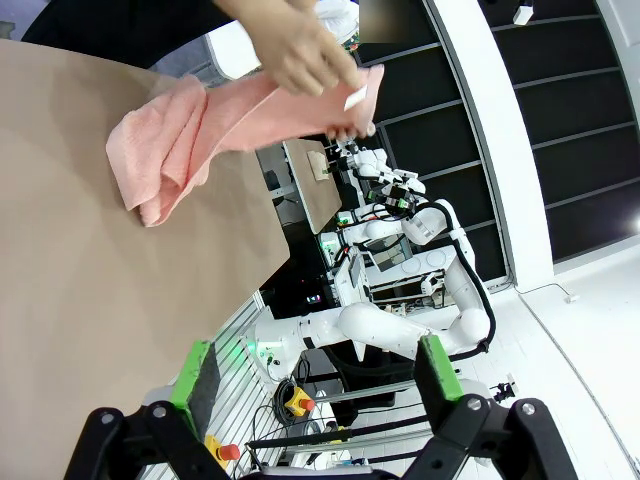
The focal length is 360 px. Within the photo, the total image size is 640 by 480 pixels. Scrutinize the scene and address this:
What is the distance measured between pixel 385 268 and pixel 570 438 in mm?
2187

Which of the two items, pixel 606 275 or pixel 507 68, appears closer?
pixel 606 275

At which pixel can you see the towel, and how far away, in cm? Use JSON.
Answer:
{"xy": [179, 135], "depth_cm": 59.3}

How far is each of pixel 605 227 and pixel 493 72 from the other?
7.568 feet

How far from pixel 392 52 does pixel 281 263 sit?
3.715m

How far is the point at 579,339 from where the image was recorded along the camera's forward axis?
235.4 cm

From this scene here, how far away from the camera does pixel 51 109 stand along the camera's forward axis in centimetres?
41.2

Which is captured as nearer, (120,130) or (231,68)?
(120,130)

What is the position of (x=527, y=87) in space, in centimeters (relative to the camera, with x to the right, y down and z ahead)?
(236.4, -179.0, 336.9)

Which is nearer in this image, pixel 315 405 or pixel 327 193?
pixel 315 405

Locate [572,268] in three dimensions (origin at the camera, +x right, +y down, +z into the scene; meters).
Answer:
(2.998, 0.271, 3.559)

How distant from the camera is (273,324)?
1123mm

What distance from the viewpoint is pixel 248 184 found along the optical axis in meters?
1.073

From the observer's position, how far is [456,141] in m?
3.948

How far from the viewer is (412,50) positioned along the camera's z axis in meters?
3.782

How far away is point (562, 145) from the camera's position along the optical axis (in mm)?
3408

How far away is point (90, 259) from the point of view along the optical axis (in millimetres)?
450

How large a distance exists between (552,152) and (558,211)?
68.9 cm
